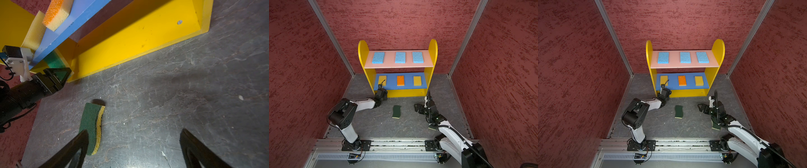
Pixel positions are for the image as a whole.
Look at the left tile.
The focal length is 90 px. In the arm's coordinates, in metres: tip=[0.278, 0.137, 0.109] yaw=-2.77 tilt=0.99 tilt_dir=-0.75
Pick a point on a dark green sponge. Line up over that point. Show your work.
Dark green sponge: pixel (90, 123)
Spot straight below the gripper: (163, 130)
Error right in the image ≈ -0.182 m
Error up in the image ≈ 0.011 m
Image right, in the arm's axes = (cos(yaw), sin(yaw)) = (cos(-2.77), sin(-2.77)) = (-0.932, -0.363)
Image up, in the arm's axes = (-sin(yaw), cos(yaw)) = (0.363, -0.932)
Move = error right · image right + error up · image up = -0.182 · (-0.932, -0.363) + 0.011 · (0.363, -0.932) = (0.174, 0.056) m
Goal = tip + move = (0.278, 0.137) + (0.174, 0.056) = (0.452, 0.193) m
Length of the move = √(0.174² + 0.056²) = 0.183 m
Already lined up (within 0.02 m)? 0.183 ≥ 0.02, so no
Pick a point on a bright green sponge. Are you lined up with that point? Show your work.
Bright green sponge: pixel (53, 61)
Spot straight below the gripper: (163, 130)
Error right in the image ≈ -0.331 m
Error up in the image ≈ 0.199 m
Image right, in the arm's axes = (cos(yaw), sin(yaw)) = (cos(-2.77), sin(-2.77)) = (-0.932, -0.363)
Image up, in the arm's axes = (-sin(yaw), cos(yaw)) = (0.363, -0.932)
Move = error right · image right + error up · image up = -0.331 · (-0.932, -0.363) + 0.199 · (0.363, -0.932) = (0.381, -0.065) m
Goal = tip + move = (0.278, 0.137) + (0.381, -0.065) = (0.659, 0.072) m
Length of the move = √(0.381² + (-0.065)²) = 0.387 m
Lined up (within 0.02 m)? 0.387 ≥ 0.02, so no
